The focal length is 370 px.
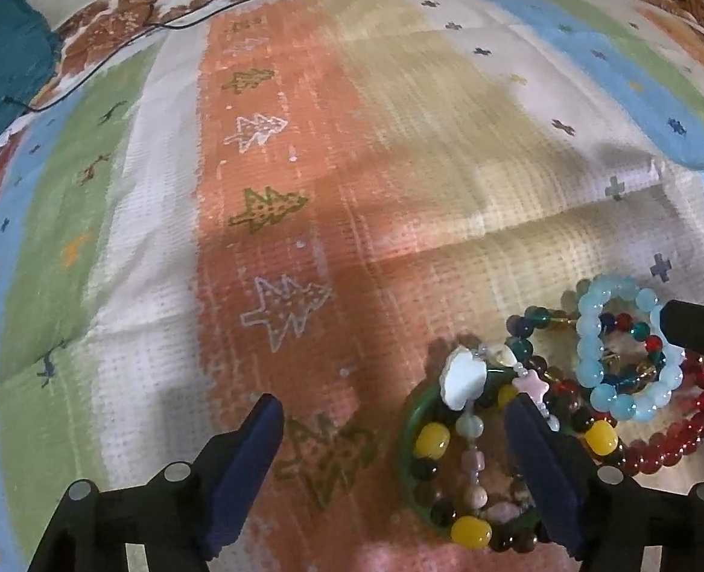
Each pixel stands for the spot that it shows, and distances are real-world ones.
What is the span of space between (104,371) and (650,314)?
271 millimetres

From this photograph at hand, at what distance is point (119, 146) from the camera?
24.1 cm

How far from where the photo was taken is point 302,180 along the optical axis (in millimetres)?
197

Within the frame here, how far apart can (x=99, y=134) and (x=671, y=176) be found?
45.0cm

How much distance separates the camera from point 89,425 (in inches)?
5.54

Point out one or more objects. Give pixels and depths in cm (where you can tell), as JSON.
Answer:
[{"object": "light blue bead bracelet", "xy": [623, 358]}, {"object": "multicoloured bead bracelet", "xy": [520, 325]}, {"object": "red bead bracelet", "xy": [671, 440]}, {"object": "striped cloth", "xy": [280, 162], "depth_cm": 20.7}, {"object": "green bangle", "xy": [409, 452]}]

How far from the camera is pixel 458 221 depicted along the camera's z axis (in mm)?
174

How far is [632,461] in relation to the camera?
0.110 meters

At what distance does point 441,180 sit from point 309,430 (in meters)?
0.139

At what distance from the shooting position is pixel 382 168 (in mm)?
195

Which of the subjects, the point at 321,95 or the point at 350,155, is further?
the point at 321,95

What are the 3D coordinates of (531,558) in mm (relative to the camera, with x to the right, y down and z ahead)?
(67, 106, 103)

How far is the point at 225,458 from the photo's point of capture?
0.078 meters

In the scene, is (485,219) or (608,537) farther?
(485,219)

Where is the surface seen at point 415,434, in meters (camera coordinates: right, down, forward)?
(0.023, 0.056, 0.129)

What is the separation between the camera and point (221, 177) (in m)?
0.206

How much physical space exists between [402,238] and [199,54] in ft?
0.979

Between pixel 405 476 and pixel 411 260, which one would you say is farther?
pixel 411 260
